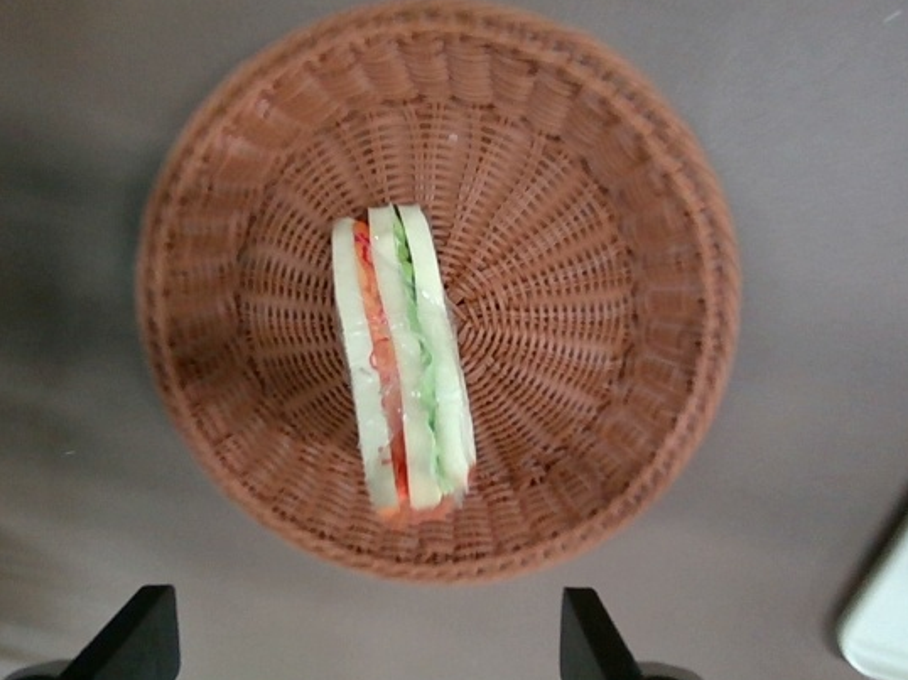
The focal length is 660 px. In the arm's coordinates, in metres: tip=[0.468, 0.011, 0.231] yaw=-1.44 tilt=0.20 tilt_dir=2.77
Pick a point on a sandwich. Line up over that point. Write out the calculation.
Sandwich: pixel (402, 368)
Going straight down, the gripper lands at: (420, 413)
Error right in the image ≈ -0.009 m
Error up in the image ≈ 0.016 m
Image right, in the arm's axes = (cos(yaw), sin(yaw)) = (cos(-1.44), sin(-1.44)) = (0.130, -0.991)
Image up, in the arm's axes = (-sin(yaw), cos(yaw)) = (0.991, 0.130)
Move = error right · image right + error up · image up = -0.009 · (0.130, -0.991) + 0.016 · (0.991, 0.130) = (0.015, 0.011) m
Target = tip + move = (0.468, 0.011) + (0.015, 0.011) = (0.483, 0.022) m
Distance to move = √(0.015² + 0.011²) = 0.019 m
Already lined up (within 0.02 m)? 0.019 < 0.02, so yes
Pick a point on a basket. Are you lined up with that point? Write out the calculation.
Basket: pixel (620, 193)
Going straight down, the gripper lands at: (420, 413)
Error right in the image ≈ 0.092 m
Error up in the image ≈ 0.085 m
Image right, in the arm's axes = (cos(yaw), sin(yaw)) = (cos(-1.44), sin(-1.44)) = (0.130, -0.991)
Image up, in the arm's axes = (-sin(yaw), cos(yaw)) = (0.991, 0.130)
Move = error right · image right + error up · image up = 0.092 · (0.130, -0.991) + 0.085 · (0.991, 0.130) = (0.096, -0.080) m
Target = tip + move = (0.468, 0.011) + (0.096, -0.080) = (0.564, -0.069) m
Distance to move = √(0.096² + (-0.080)²) = 0.125 m
Lined up (within 0.02 m)? 0.125 ≥ 0.02, so no
